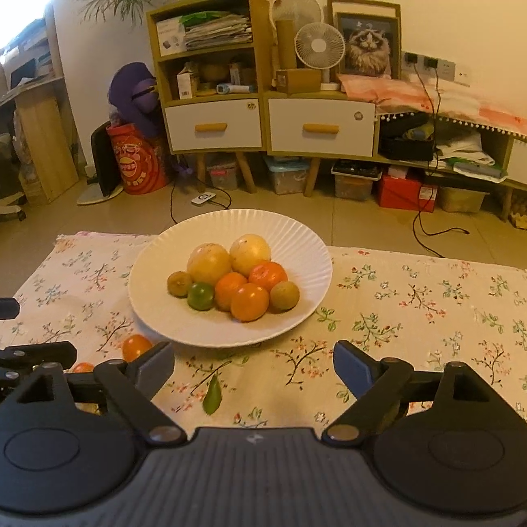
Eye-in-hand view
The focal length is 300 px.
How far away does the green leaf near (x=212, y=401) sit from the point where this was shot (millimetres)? 238
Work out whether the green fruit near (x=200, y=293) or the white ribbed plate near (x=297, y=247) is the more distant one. white ribbed plate
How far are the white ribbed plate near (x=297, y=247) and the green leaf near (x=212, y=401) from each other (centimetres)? 18.8
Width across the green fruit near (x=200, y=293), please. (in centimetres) 2.6
